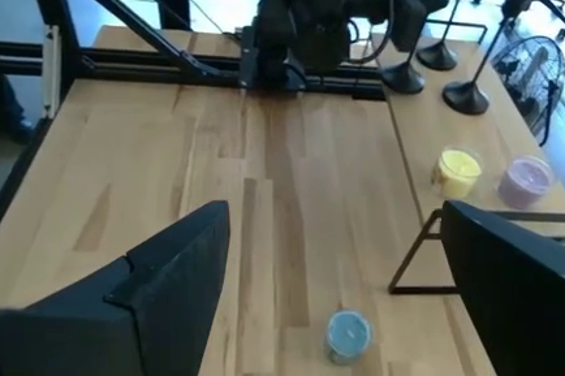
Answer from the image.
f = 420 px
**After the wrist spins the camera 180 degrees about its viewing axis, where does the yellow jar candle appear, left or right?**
left

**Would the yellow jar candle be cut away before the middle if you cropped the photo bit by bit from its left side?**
no

